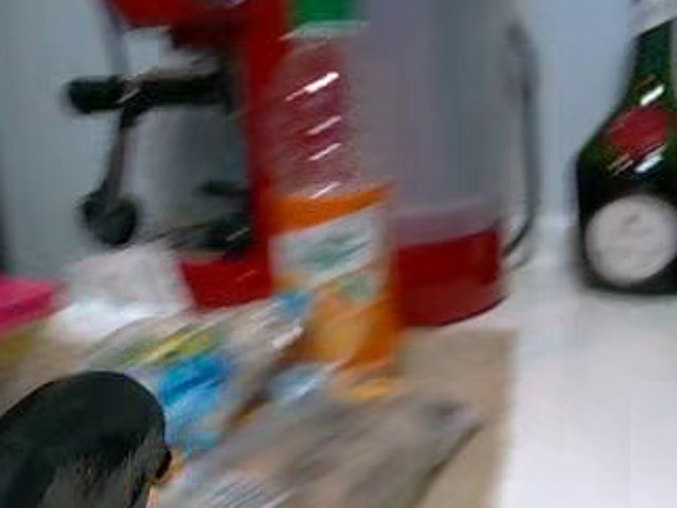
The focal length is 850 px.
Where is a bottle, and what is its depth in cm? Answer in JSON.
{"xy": [330, 194], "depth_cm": 36.3}
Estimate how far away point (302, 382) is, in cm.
31.4
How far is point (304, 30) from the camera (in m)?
0.366
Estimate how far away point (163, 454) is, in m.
0.106
